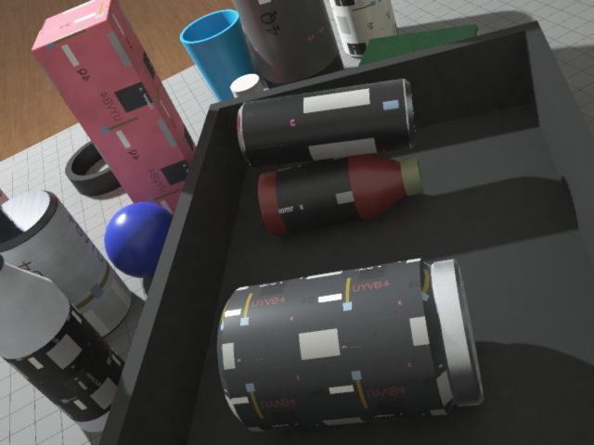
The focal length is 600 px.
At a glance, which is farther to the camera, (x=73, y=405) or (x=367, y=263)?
(x=367, y=263)

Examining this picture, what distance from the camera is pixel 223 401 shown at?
0.41 m

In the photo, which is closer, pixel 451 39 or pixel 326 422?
pixel 326 422

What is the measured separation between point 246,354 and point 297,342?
0.03 m

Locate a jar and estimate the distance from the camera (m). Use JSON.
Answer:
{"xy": [349, 347], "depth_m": 0.316}

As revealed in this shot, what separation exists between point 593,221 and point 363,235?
175mm

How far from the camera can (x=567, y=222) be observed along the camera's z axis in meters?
0.43

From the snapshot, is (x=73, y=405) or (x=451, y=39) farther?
(x=451, y=39)

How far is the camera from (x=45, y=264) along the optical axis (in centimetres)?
44.3

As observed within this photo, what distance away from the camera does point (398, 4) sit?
2.553 ft

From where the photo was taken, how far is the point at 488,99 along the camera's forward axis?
0.54m

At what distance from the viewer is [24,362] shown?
378mm

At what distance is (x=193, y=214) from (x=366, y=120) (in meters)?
0.15

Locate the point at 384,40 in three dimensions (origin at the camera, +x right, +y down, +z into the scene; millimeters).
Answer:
(93, -193, 637)

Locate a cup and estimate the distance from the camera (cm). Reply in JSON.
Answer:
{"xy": [219, 50], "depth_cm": 63.8}

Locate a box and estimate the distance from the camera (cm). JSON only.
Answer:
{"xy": [118, 99], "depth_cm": 51.4}

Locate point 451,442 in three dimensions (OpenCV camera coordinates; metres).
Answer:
(0.088, 0.126, 0.344)

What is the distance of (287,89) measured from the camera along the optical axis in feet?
1.81

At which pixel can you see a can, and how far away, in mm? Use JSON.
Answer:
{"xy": [62, 257], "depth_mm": 450}

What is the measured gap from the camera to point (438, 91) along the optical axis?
0.54 metres

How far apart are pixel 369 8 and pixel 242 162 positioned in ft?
0.75
